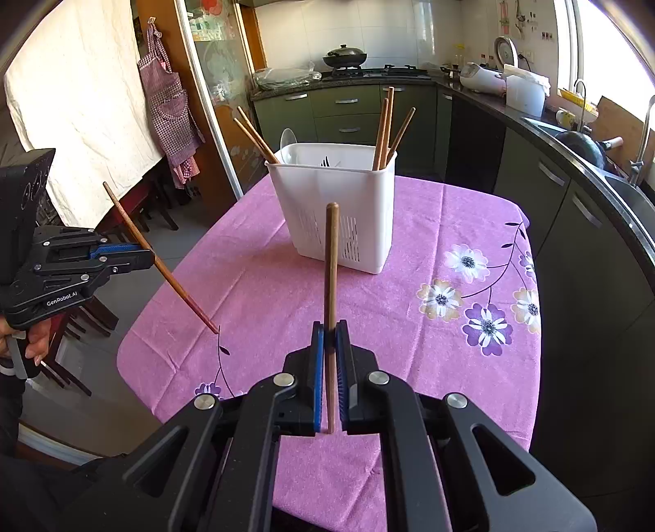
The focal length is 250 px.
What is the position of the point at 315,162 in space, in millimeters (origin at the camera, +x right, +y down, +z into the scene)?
(-12, -136, 301)

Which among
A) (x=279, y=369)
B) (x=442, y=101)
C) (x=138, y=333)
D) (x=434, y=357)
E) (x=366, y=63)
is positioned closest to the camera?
(x=434, y=357)

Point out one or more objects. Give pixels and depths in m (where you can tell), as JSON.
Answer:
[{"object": "hanging apron", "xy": [168, 107], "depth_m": 0.895}, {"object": "white slotted utensil holder", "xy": [345, 213], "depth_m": 0.274}, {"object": "wooden chopstick", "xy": [163, 267]}]

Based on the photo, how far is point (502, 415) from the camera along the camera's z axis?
186 millimetres

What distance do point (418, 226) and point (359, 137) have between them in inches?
59.79

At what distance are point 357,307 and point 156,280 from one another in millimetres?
1675

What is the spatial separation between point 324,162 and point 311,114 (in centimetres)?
153.8

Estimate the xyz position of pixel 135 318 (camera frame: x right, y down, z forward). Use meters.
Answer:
(-1.232, 0.312, 1.278)

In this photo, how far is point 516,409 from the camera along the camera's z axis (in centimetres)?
18.4

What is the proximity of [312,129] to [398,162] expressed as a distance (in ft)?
2.26

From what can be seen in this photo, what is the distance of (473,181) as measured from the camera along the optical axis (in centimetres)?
109.9

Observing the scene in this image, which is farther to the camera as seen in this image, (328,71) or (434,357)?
(328,71)

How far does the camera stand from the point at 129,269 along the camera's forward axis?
0.532 ft

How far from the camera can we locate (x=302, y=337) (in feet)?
0.96

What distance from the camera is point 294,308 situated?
12.69 inches

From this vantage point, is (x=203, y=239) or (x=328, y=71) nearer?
(x=203, y=239)

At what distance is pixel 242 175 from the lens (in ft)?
4.71

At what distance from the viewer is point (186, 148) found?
1.11m
